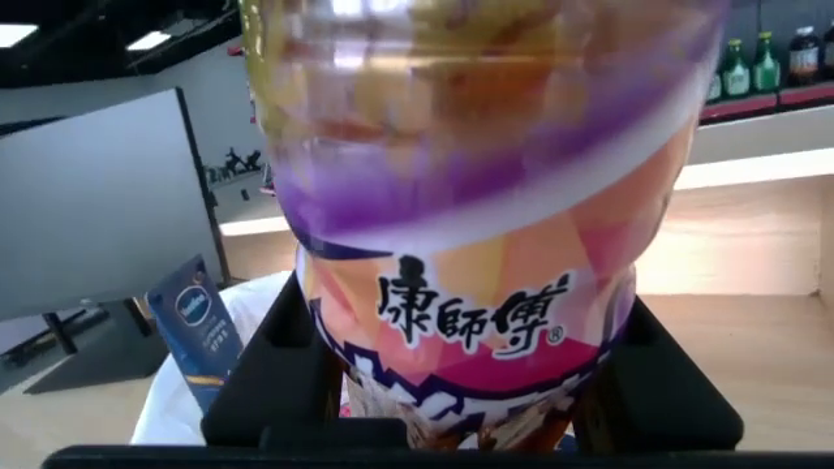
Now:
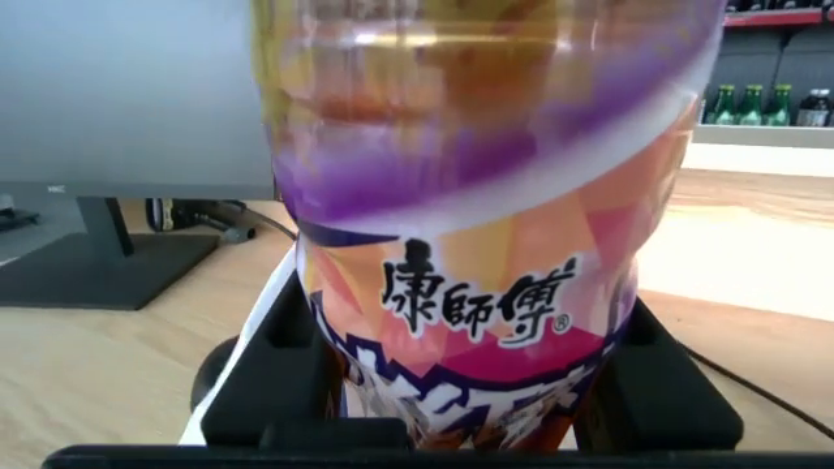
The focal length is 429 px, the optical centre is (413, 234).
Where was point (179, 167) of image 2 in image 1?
[154, 269]
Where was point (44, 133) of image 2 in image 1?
[71, 262]
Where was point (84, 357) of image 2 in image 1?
[106, 417]
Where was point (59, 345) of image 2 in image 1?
[93, 411]
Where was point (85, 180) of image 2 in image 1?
[100, 289]
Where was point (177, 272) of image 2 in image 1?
hidden
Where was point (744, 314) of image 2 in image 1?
hidden
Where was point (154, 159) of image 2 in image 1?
[138, 267]
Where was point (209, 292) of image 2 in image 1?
hidden
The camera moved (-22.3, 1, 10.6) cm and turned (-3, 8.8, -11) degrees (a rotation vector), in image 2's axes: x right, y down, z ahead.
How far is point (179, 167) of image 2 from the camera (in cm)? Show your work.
Same point in image 1: (154, 269)
Lens distortion: small
Without the rotation = (154, 269) rotated by (3, -8.8, 11) degrees = (54, 187)
Disparity in x = 54 - 179 = -125 px
Pixels from centre = 54 - 413 = -359 px
Depth = (focal length · move right - pixels from centre · move ahead) / disparity = (429 · (-22.3) - (-359) · 10.6) / (-125) = (-9566.7 - (-3805.4)) / (-125) = -5761.3 / (-125) = 46.1 cm
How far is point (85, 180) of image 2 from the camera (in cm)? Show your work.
Same point in image 1: (100, 289)
Lens distortion: small
Without the rotation = (100, 289) rotated by (3, -8.8, 11) degrees = (-17, 197)
Disparity in x = -17 - 85 = -102 px
Pixels from centre = -17 - 413 = -430 px
Depth = (focal length · move right - pixels from centre · move ahead) / disparity = (429 · (-22.3) - (-430) · 10.6) / (-102) = (-9566.7 - (-4558)) / (-102) = -5008.7 / (-102) = 49.1 cm
